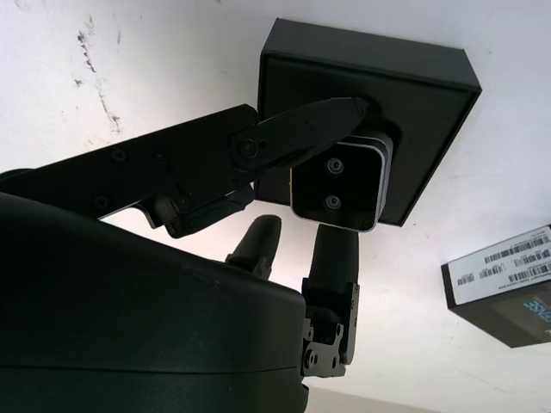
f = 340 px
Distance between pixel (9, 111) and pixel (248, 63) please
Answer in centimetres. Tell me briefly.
Pixel (248, 63) lies at a distance from pixel (9, 111) of about 17.9 cm.
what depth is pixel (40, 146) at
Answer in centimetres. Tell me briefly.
Along the camera's viewing axis, pixel (40, 146) is 25.4 cm out.
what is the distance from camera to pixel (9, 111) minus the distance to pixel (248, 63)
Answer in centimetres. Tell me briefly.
The extra depth of pixel (9, 111) over pixel (248, 63) is 5.4 cm.
